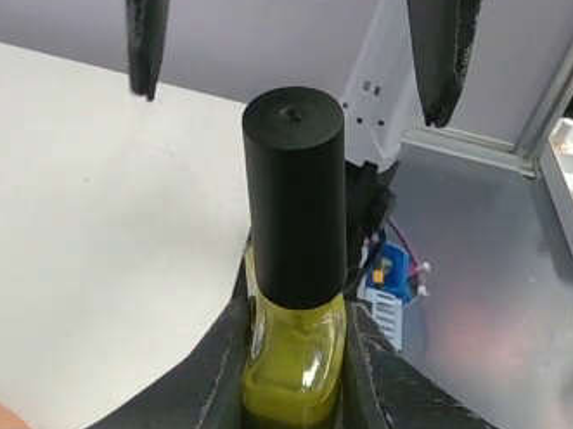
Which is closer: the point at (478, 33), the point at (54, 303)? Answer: point at (54, 303)
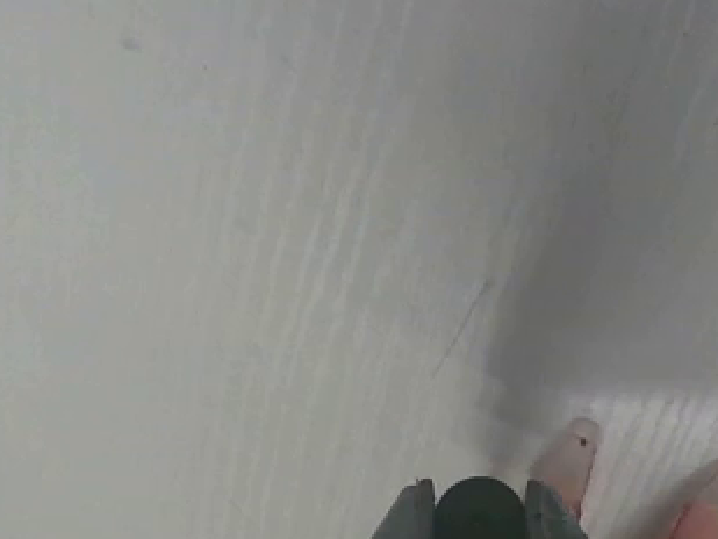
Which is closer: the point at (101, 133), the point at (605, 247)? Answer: point at (605, 247)
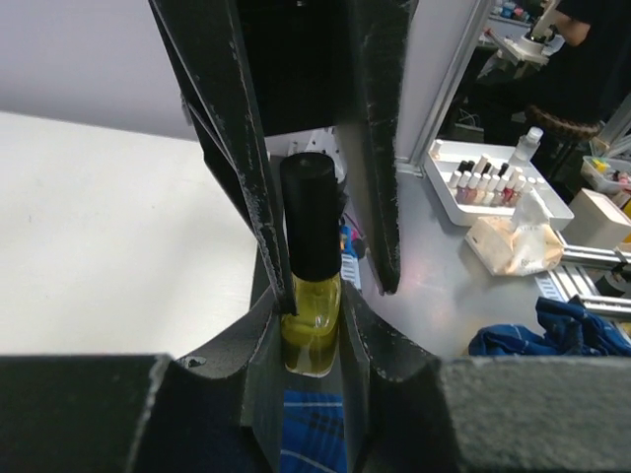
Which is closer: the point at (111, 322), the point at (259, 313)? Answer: point at (259, 313)
